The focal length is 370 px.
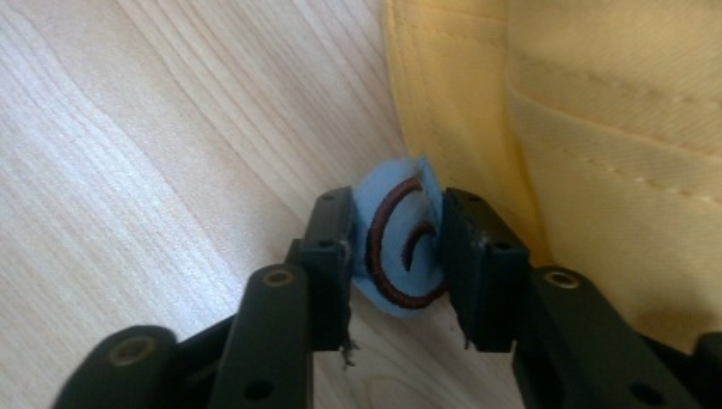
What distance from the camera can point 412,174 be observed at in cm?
9.3

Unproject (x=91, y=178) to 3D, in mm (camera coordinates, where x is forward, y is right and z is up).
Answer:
(101, -74, 7)

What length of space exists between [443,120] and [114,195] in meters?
0.09

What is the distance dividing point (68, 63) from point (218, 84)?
0.131 ft

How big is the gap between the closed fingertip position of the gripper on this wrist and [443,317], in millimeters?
34

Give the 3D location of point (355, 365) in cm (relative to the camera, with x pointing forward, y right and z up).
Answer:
(11.1, -0.2, -4.8)

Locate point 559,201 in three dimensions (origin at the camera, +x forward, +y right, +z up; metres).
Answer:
(0.100, 0.054, 0.001)

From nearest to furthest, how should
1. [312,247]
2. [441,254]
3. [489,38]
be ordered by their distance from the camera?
[312,247] → [441,254] → [489,38]

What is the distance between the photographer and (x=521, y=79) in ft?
0.33

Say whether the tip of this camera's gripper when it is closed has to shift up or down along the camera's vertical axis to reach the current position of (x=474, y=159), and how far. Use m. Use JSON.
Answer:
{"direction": "up", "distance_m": 0.018}

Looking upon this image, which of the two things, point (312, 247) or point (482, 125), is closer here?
point (312, 247)

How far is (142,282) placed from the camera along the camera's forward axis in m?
0.10

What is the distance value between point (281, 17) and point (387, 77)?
0.04 meters

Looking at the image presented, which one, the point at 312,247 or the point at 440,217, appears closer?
the point at 312,247

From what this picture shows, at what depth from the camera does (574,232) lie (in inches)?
3.54

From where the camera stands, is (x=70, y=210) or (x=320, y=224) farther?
(x=70, y=210)

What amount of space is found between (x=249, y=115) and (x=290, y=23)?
3.1cm

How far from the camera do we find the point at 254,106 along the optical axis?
0.11 m

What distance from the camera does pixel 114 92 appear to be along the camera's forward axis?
0.10 meters

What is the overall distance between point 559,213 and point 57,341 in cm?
14.0

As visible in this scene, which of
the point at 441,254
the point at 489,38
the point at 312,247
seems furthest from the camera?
the point at 489,38

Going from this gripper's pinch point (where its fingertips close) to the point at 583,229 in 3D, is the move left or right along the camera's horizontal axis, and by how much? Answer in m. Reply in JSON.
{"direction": "right", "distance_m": 0.050}

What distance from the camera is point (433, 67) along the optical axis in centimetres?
11.6

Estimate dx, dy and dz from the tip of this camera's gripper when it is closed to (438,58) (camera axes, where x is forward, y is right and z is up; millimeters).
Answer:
(4, 16, 52)

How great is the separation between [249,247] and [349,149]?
42 mm

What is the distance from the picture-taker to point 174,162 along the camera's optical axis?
4.13 inches

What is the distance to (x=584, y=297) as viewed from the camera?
65 millimetres
